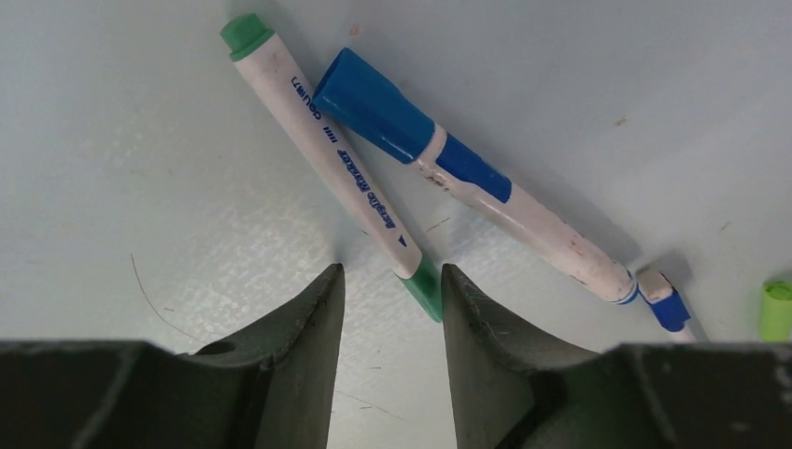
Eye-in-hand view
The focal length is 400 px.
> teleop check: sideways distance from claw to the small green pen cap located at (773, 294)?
right: 17.1cm
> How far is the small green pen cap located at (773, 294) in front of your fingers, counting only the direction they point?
0.8cm
